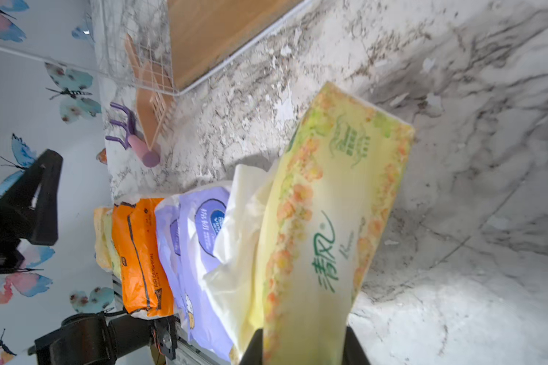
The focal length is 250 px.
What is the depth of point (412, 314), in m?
0.16
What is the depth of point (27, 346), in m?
0.56
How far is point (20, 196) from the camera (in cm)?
22.1
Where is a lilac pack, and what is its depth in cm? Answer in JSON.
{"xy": [191, 213], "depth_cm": 21.5}
